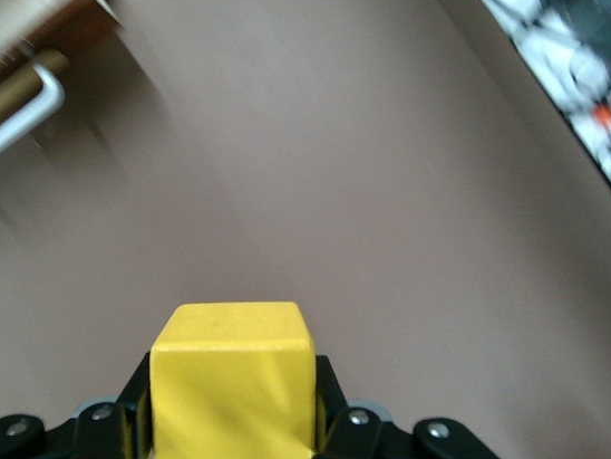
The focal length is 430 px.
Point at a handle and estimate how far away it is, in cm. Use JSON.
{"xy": [47, 102], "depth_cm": 40.5}
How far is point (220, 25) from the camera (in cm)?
54.2
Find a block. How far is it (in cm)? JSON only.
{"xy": [233, 364], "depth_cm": 13.1}
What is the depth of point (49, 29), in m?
0.384
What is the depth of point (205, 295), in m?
0.558
